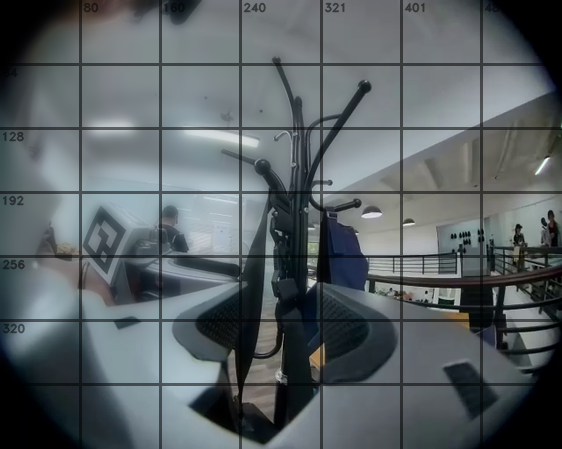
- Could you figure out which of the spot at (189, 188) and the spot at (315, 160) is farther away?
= spot at (189, 188)
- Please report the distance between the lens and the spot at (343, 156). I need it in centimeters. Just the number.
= 180.8
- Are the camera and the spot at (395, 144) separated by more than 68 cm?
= yes
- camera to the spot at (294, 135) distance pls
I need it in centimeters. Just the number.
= 28.1
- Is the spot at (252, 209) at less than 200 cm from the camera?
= no
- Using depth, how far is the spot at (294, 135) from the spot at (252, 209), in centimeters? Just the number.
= 300.7
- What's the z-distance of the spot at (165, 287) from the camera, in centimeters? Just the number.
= 9.9
